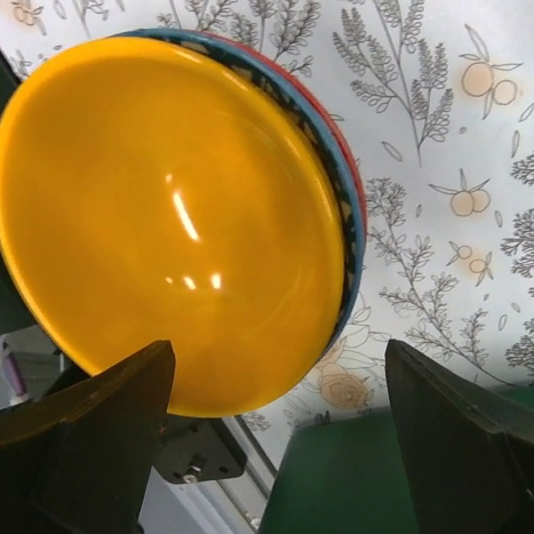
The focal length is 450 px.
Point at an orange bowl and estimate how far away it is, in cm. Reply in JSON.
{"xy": [165, 217], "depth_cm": 16.4}
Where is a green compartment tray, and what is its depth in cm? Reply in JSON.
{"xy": [371, 480], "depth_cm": 20.9}
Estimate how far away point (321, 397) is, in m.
0.26
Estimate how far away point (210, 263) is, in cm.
16.6
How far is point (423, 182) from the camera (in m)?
0.18
